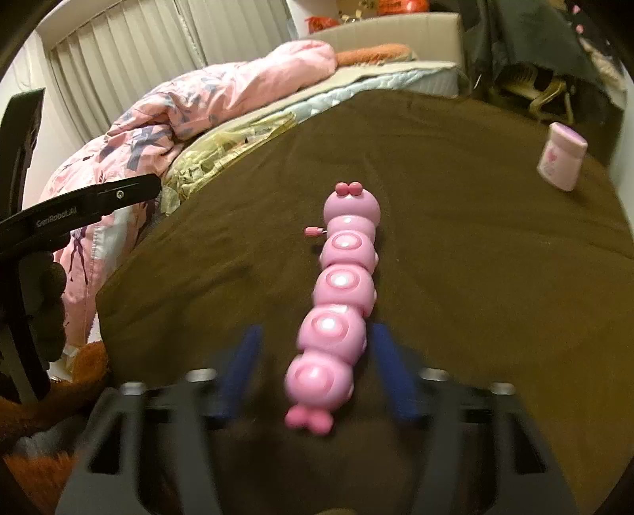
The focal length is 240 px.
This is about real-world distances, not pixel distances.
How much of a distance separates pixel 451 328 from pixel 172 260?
22.9cm

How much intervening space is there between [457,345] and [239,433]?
0.127 metres

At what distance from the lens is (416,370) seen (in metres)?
0.077

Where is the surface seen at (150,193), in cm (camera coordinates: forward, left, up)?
(13.8, 11.5, 5.2)

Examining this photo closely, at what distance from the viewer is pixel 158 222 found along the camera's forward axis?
0.425 metres

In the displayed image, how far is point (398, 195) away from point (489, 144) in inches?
6.97

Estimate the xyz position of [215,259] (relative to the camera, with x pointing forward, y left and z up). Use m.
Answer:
(0.188, 0.081, 0.006)

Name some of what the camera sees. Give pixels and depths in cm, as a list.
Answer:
- pink caterpillar toy [341, 293]: 11.6 cm
- brown table [476, 258]: 14.3 cm

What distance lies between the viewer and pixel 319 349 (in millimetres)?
105

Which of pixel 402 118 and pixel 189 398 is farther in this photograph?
pixel 402 118

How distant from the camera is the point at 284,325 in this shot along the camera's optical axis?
14.1 centimetres

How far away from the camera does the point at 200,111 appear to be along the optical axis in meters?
0.453

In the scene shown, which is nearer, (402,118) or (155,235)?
(155,235)

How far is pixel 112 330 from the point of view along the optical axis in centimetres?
16.6

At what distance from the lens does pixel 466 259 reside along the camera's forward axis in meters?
0.144

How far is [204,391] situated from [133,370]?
0.432 ft

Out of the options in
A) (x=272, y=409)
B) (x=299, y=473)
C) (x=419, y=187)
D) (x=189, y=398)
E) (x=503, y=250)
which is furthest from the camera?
(x=419, y=187)

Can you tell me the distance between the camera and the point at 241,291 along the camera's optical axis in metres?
0.163
